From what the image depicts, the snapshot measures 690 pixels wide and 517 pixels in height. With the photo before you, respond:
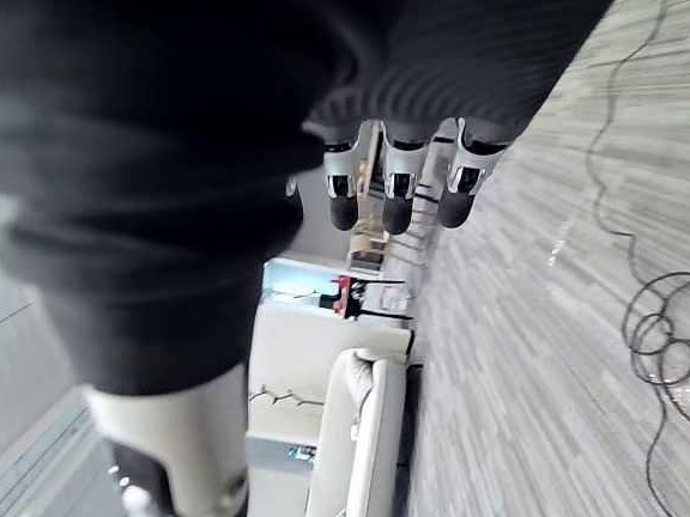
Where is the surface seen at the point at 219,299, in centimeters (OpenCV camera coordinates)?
(-2.3, 0.8, 6.5)

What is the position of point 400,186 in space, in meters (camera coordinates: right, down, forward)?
(0.025, -0.032, 0.167)

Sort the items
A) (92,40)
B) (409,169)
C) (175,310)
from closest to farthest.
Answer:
(92,40) < (175,310) < (409,169)

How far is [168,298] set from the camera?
0.059 m

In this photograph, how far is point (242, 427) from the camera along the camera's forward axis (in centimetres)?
8.7

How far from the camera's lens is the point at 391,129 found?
12.5 centimetres

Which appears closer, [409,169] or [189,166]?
[189,166]

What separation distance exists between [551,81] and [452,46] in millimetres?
29

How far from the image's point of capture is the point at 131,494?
0.270ft

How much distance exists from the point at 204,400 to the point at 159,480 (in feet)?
0.085

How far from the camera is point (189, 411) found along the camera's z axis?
72 millimetres

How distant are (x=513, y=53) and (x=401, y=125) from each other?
0.147 ft

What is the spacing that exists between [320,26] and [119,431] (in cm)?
8.4

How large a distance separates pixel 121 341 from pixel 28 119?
0.118ft

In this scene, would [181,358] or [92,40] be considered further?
[181,358]

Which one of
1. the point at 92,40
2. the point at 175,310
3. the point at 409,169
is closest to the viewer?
the point at 92,40

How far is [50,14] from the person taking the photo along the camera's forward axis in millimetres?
39

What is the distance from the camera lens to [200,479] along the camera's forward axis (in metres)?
0.082

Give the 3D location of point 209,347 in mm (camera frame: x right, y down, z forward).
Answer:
(-26, 17, 68)

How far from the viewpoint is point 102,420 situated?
0.073 metres

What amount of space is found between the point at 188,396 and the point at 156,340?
16mm

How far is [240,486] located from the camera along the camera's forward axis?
0.092m
